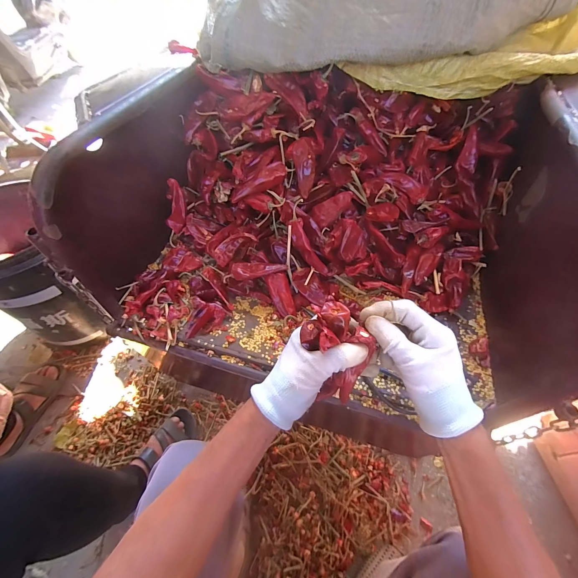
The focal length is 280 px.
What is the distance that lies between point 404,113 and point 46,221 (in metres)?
0.502

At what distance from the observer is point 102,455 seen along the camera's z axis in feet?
2.290

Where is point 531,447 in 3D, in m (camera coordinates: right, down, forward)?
(0.606, 0.397, 0.711)

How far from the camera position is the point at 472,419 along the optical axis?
0.253 m

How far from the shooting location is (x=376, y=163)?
48.1 centimetres

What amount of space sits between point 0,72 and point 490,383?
8.248 ft

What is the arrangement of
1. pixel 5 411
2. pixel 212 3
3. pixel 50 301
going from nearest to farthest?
pixel 5 411 → pixel 212 3 → pixel 50 301

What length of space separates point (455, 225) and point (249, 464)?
16.57 inches

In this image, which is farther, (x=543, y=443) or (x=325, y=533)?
(x=543, y=443)

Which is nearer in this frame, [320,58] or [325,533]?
[320,58]

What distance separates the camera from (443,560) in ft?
1.029

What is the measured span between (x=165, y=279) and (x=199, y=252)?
0.264 feet

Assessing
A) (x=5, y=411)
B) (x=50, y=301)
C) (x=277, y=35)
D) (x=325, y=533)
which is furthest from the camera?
(x=50, y=301)

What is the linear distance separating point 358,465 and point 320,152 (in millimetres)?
688

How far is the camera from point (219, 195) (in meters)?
0.494

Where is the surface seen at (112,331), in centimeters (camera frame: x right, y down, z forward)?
(-26.1, 6.4, 42.3)

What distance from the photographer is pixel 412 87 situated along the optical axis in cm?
39.8

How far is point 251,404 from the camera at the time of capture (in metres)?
0.290

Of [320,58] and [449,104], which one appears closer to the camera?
[320,58]

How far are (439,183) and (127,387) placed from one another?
0.876 metres

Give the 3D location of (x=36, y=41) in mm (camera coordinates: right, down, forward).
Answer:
(-1449, -1415, 1631)

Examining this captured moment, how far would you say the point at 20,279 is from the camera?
0.586 meters

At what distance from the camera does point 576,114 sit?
1.075 ft
